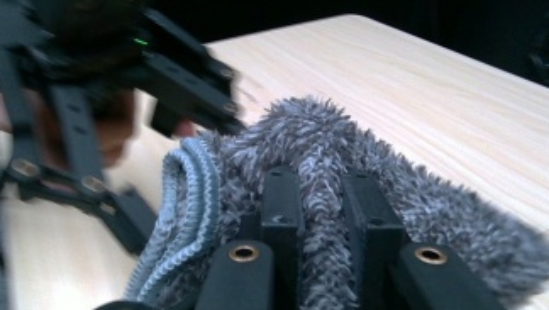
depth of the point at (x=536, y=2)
It's about 136.7 centimetres away.

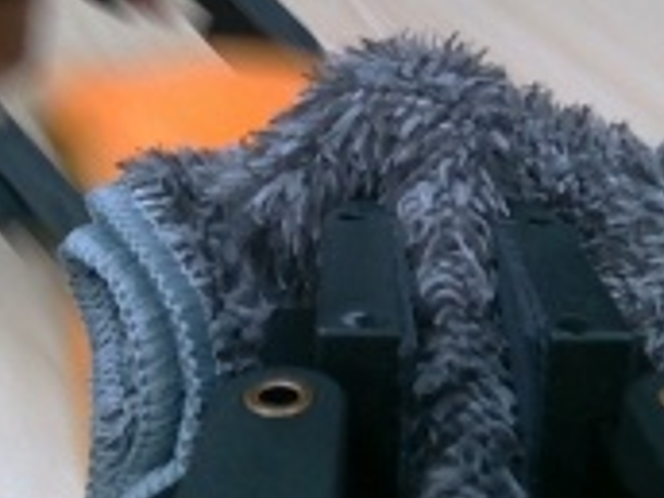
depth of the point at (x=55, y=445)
It's about 24.4 centimetres away.

